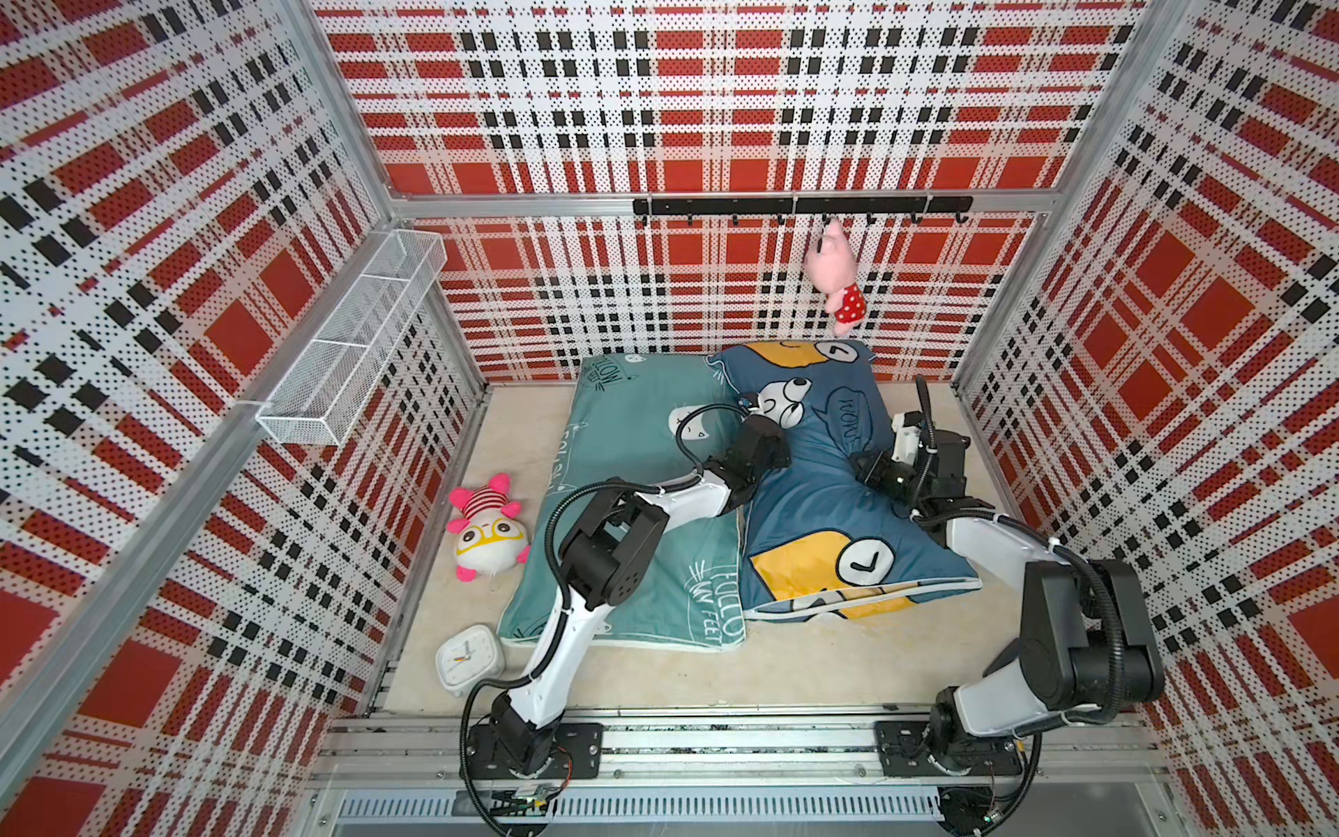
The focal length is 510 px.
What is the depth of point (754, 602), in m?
0.85
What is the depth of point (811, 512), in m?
0.86
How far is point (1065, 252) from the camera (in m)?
0.93
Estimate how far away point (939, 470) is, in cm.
71.5
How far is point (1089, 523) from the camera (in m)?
0.88
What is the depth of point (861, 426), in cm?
93.7
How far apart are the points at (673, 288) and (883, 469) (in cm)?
57.4
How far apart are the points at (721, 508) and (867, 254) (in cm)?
62.1
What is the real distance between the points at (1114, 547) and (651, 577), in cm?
76.1
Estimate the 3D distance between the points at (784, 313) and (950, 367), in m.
0.44
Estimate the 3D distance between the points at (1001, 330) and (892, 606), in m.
0.66
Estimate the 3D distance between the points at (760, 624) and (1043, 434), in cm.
66.1
